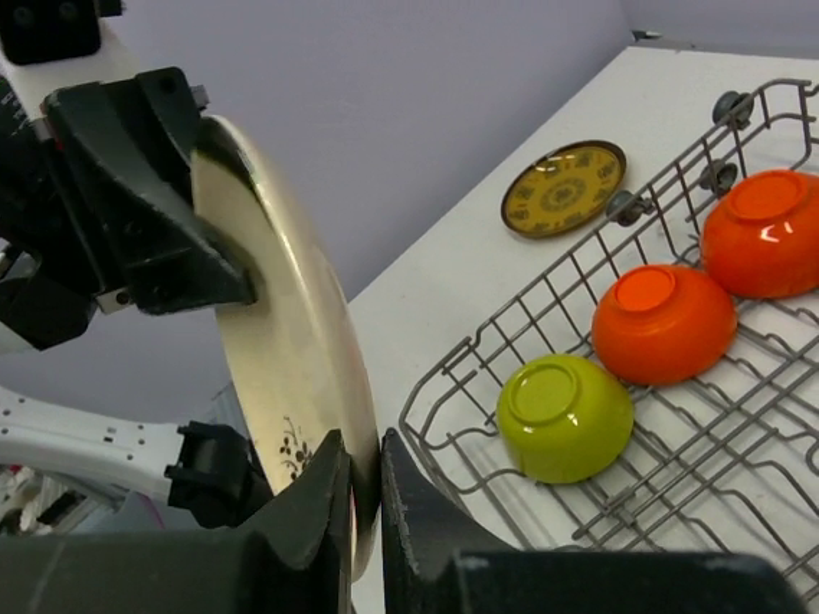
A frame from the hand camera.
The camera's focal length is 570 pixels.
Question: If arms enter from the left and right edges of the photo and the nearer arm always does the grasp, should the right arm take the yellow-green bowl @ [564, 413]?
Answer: yes

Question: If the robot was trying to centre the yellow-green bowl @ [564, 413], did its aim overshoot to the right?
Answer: no

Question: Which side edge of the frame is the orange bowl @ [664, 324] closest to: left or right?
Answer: right

